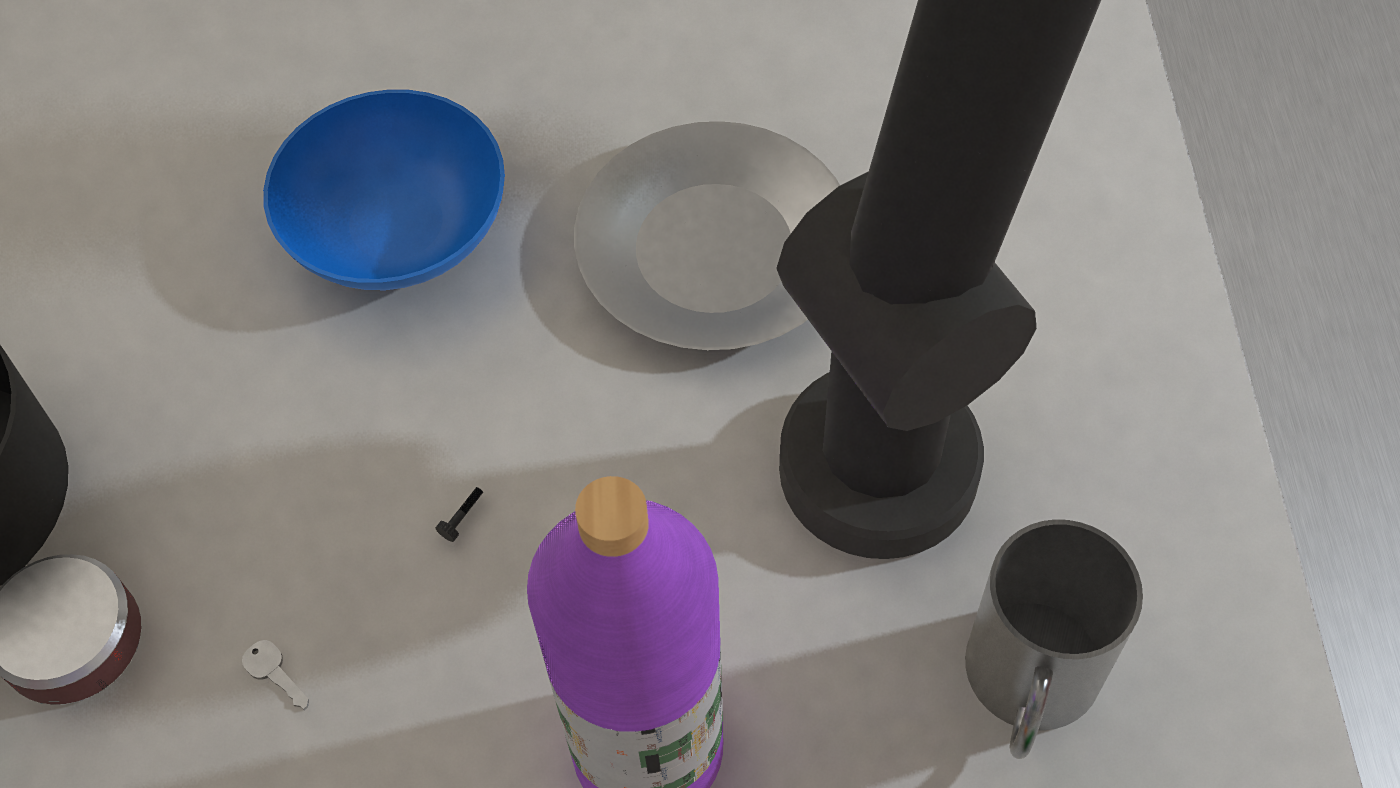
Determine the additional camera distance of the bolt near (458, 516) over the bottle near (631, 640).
Measured from the camera, the bolt near (458, 516) sits behind the bottle near (631, 640) by 29.9 centimeters.
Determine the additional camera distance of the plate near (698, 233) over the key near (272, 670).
Measured from the camera, the plate near (698, 233) sits behind the key near (272, 670) by 15.3 centimeters.
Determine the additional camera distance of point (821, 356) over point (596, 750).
Measured from the camera, point (821, 356) sits behind point (596, 750) by 24.7 centimeters.
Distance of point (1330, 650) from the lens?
Along the camera's viewing axis, point (1330, 650) is 168.3 centimeters out.
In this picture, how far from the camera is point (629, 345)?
From the lens, point (629, 345) is about 110.0 centimeters away.
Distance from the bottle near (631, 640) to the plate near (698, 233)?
Measured point to point, the plate near (698, 233) and the bottle near (631, 640) are 46.5 centimeters apart.
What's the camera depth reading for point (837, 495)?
In this image, the depth of point (837, 495) is roughly 100.2 centimeters.
